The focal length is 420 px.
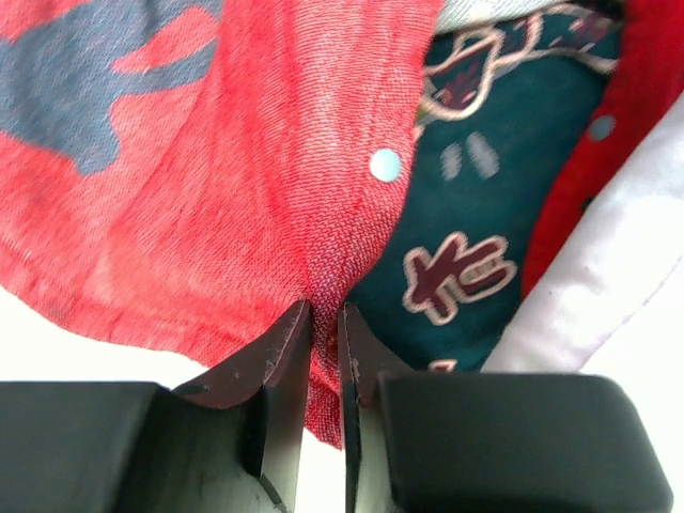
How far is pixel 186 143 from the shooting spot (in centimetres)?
22.3

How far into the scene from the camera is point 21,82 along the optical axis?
0.199 meters

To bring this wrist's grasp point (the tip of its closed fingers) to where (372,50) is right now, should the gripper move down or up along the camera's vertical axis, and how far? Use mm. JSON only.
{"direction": "up", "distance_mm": 89}

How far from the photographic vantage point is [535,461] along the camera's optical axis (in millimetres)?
31

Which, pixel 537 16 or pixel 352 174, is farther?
pixel 537 16

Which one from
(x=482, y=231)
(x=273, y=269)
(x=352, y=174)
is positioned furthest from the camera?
(x=482, y=231)

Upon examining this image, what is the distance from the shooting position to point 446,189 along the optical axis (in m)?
0.265

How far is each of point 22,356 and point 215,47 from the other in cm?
22.2

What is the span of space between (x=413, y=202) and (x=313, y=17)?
137 mm

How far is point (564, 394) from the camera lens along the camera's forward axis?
3.5 cm

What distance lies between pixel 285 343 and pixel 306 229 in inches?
2.29

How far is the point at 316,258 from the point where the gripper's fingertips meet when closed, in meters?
0.015

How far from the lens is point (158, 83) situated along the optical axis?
0.218 m

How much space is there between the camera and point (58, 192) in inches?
8.86

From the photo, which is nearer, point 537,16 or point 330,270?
point 330,270

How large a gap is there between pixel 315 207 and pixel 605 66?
219mm

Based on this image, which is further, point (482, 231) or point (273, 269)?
point (482, 231)

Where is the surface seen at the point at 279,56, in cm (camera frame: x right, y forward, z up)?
(-2.1, 16.5, 7.6)

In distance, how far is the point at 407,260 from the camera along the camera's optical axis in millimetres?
279

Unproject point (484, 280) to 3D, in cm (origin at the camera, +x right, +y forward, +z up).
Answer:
(10.1, 28.6, -1.8)

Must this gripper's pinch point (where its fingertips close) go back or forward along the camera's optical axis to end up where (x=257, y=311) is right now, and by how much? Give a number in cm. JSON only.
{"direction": "forward", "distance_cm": 6.3}

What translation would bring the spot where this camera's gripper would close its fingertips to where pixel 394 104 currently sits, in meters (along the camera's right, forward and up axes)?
(0.027, 0.002, 0.070)

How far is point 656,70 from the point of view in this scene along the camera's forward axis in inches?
9.30

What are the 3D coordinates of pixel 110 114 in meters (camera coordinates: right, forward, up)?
(-0.116, 0.220, 0.071)

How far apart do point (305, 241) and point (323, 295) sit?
2.1 cm

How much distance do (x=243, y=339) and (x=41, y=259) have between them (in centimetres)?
12.2

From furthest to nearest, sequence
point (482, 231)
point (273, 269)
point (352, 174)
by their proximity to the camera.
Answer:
1. point (482, 231)
2. point (273, 269)
3. point (352, 174)
